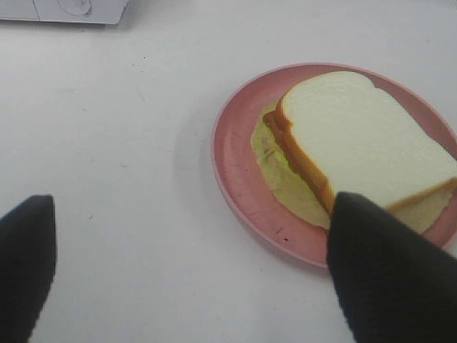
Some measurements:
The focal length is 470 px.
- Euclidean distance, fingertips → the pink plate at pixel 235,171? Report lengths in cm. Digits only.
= 28.5
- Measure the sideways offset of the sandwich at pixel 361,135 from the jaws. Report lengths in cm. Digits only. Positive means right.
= 13.9
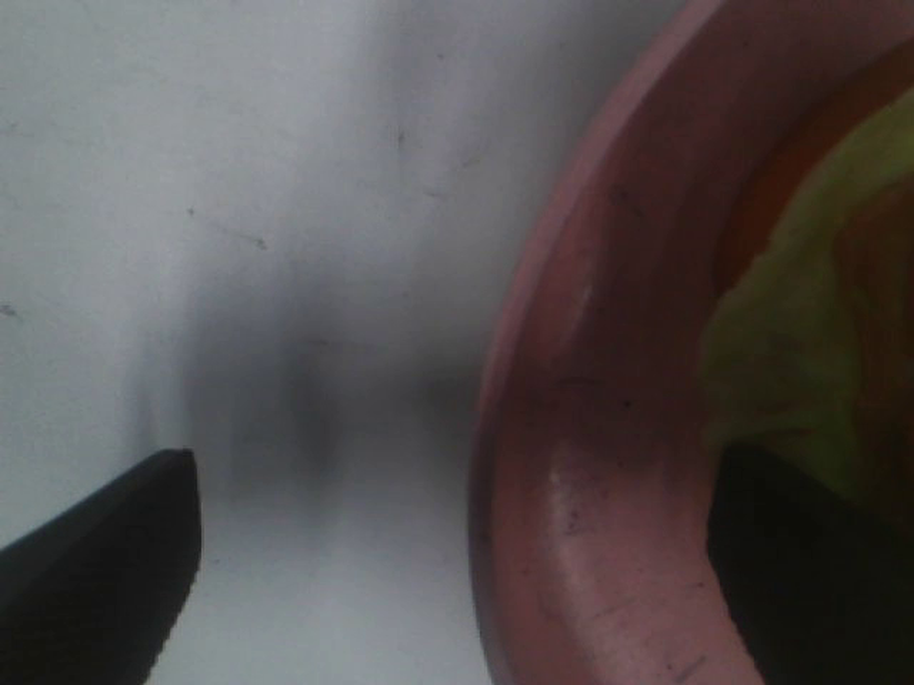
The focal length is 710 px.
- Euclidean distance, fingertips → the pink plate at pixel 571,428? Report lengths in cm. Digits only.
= 2.3
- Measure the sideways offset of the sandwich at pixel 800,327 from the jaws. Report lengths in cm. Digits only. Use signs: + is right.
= 5.3
